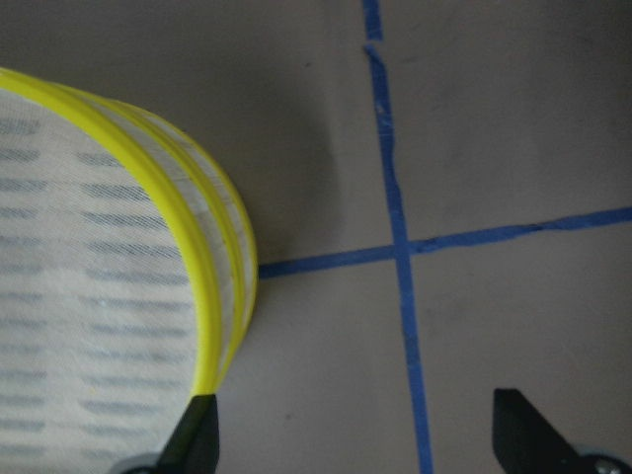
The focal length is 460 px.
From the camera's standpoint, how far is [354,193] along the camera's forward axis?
0.986 ft

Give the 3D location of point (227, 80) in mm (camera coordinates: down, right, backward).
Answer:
(-99, -57, -290)

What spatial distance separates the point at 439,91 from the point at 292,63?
9.4cm

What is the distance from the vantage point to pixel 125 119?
19.7 centimetres

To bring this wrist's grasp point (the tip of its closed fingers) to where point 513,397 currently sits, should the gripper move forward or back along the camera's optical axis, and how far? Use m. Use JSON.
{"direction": "back", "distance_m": 0.023}

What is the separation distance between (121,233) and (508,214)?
0.761 feet

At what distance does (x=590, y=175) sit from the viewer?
0.295 meters

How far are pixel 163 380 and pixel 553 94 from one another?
28.3cm

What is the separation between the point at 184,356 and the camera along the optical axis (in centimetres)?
22.6

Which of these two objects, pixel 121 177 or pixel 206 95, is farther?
pixel 206 95

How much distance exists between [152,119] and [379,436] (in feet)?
0.851

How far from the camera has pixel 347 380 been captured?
0.323 meters

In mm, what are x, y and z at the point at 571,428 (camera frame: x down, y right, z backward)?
(136, 180, -326)

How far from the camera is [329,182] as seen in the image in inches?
11.80

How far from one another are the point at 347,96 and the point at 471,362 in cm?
19.9

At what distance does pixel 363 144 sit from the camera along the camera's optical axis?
0.969ft

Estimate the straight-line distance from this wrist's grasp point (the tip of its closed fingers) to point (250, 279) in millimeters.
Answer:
133

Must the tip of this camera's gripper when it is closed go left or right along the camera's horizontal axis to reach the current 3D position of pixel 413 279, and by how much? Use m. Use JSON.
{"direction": "right", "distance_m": 0.052}

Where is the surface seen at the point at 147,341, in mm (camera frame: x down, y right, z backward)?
(51, -84, -225)

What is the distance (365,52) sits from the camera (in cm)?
28.6

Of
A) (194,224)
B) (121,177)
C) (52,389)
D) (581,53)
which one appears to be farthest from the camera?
(581,53)

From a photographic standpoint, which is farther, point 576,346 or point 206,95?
point 576,346

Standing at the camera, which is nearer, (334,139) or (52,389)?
(52,389)

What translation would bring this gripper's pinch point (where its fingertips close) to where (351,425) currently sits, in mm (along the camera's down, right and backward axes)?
(77, 12, -169)

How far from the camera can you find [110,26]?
28.4 centimetres

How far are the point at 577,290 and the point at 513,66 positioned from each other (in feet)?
0.503

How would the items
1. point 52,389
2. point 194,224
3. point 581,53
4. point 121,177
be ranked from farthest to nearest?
point 581,53
point 52,389
point 121,177
point 194,224
